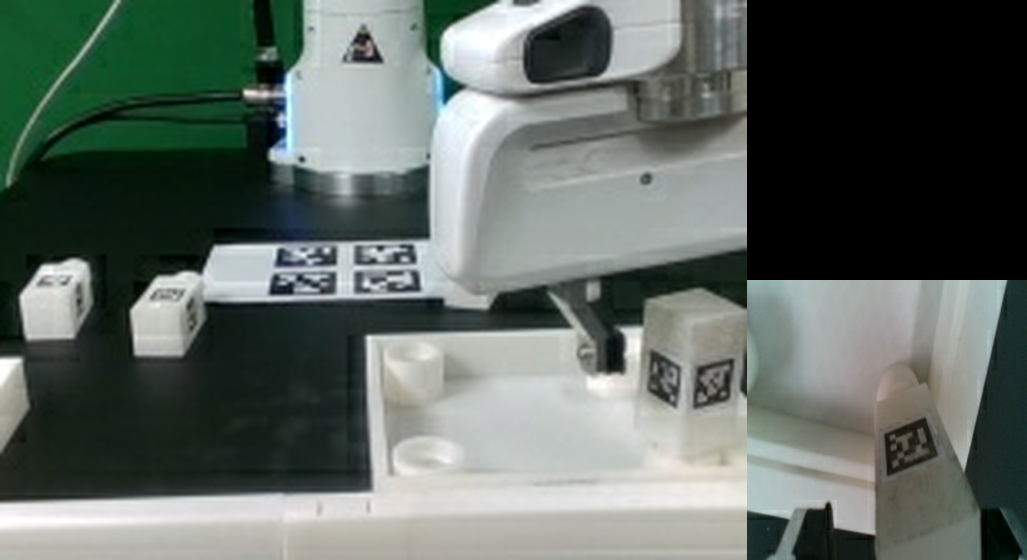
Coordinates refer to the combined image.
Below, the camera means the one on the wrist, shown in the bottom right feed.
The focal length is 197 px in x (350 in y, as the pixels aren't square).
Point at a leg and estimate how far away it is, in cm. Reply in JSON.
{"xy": [910, 455], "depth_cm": 8.2}
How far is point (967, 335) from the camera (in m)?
0.114
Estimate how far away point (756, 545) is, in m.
0.170
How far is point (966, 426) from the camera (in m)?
0.126
